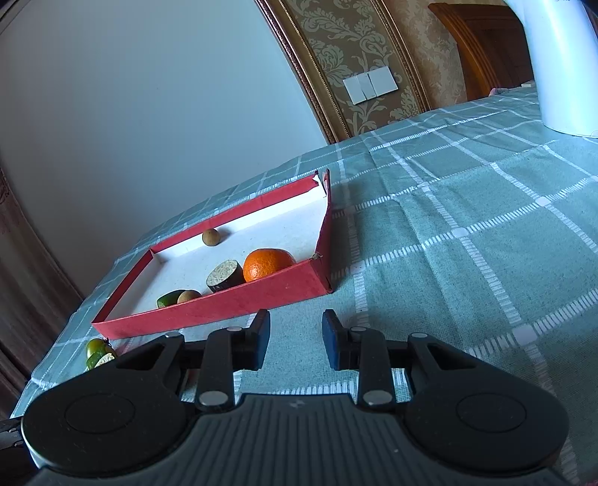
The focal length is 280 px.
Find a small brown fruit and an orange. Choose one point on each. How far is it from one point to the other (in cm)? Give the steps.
Small brown fruit: at (210, 237), depth ≈ 37.7 cm
Orange: at (262, 262), depth ≈ 21.3 cm
Gap in the image plane ≈ 9.7 cm
Depth gap = 37.7 - 21.3 = 16.4 cm
Distance = √(gap in the image plane² + depth gap²) = √(9.7² + 16.4²) = 19.1 cm
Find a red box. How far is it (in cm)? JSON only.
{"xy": [291, 215], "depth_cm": 35.5}
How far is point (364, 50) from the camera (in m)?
0.70
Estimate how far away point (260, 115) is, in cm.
82.4
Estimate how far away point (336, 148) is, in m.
0.58
